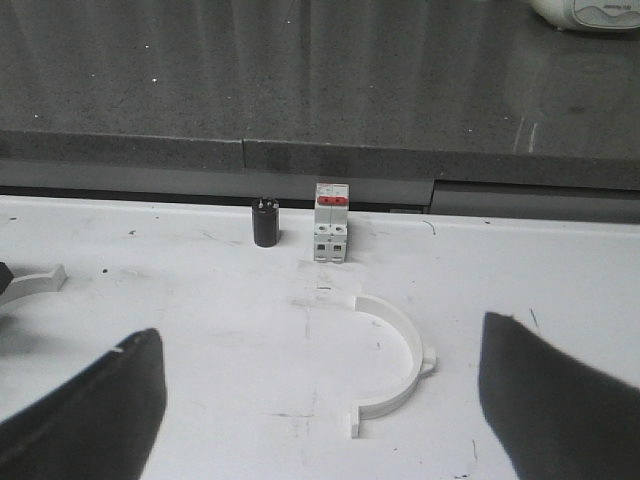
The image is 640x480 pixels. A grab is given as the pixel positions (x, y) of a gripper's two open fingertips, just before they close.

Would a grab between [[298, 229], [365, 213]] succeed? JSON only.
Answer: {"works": true}

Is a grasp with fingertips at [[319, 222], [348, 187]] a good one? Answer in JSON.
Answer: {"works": false, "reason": "finger_hits_object"}

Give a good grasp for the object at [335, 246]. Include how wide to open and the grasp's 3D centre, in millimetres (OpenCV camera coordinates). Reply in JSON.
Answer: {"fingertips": [[305, 217], [356, 219]], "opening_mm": 56, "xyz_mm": [15, -11, 534]}

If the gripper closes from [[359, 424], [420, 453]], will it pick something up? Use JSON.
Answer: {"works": false, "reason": "finger_hits_object"}

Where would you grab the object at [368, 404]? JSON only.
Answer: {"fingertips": [[400, 360], [446, 365]]}

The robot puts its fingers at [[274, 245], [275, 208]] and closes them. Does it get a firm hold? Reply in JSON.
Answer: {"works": true}

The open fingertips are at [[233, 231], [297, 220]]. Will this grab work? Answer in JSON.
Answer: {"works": true}

